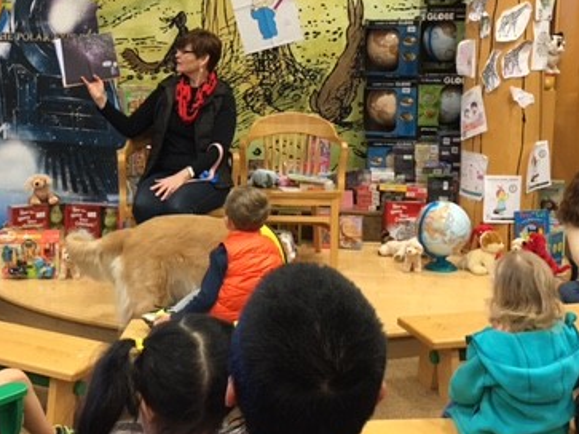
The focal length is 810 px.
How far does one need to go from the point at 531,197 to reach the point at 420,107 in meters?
0.89

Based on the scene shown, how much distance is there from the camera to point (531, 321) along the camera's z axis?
2.39 meters

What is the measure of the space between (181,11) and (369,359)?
195 inches

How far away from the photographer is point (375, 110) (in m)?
5.42

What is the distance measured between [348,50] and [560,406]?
3.61 meters

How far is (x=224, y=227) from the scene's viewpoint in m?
3.59

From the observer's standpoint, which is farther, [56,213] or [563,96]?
[563,96]

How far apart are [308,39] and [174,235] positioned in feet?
8.33

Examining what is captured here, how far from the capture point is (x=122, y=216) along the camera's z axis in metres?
4.38

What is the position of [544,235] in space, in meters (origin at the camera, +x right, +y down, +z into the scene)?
(1.49, 0.10, 4.89)

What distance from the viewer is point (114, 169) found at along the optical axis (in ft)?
16.4

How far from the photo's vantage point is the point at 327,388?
0.98 m

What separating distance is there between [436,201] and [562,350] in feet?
8.21

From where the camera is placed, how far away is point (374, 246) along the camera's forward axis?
5.27 m

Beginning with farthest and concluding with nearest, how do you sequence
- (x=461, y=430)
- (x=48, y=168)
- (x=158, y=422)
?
1. (x=48, y=168)
2. (x=461, y=430)
3. (x=158, y=422)

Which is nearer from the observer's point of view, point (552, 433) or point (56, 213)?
point (552, 433)

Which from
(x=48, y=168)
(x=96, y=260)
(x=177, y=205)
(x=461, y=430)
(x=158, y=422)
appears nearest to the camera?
(x=158, y=422)

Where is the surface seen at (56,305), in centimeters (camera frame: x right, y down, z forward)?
(-116, 44, 399)

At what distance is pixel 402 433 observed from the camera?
2.47 metres

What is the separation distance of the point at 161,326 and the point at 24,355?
4.80ft

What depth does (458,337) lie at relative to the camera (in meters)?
3.23

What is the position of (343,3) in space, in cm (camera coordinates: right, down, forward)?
(37, -146, 555)

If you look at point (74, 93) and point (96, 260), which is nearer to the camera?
point (96, 260)
